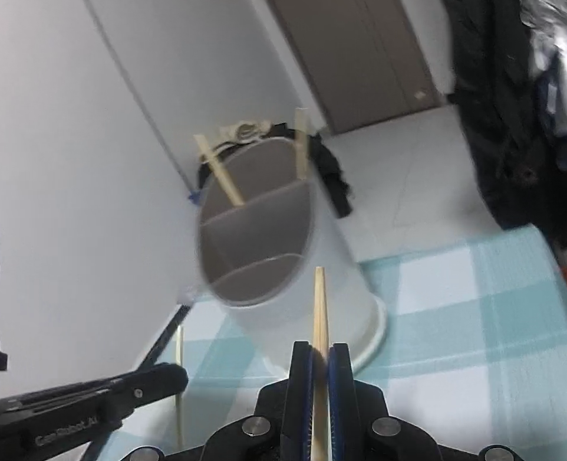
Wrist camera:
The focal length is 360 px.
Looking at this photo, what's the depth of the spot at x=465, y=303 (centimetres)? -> 27.6 centimetres.
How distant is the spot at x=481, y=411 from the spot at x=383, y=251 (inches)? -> 38.8 inches.
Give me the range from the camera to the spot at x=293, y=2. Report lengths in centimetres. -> 220.4 centimetres.
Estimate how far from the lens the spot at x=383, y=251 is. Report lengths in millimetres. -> 1152 millimetres.
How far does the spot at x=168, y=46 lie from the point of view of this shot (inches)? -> 60.0 inches.
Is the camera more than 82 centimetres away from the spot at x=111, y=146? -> Yes.
